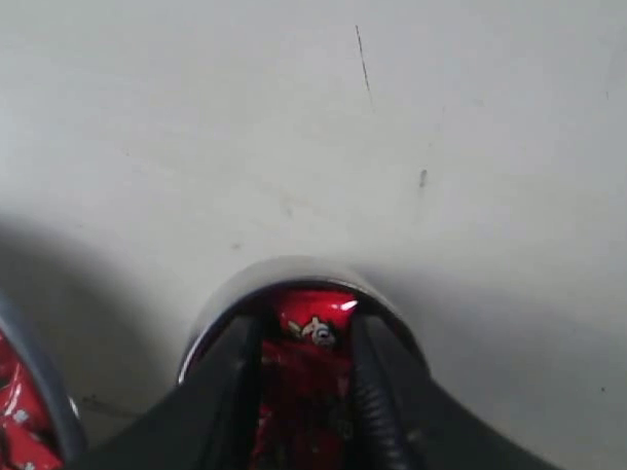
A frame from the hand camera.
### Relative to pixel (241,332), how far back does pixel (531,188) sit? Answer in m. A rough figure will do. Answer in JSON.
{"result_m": 0.11}

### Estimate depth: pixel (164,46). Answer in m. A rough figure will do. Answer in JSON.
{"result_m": 0.20}

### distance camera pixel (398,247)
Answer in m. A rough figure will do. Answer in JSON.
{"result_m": 0.21}

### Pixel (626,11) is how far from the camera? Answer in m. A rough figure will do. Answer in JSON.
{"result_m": 0.22}

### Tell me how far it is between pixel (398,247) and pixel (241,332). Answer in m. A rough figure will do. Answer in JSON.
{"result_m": 0.12}

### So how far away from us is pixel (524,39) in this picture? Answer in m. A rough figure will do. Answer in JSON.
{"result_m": 0.22}

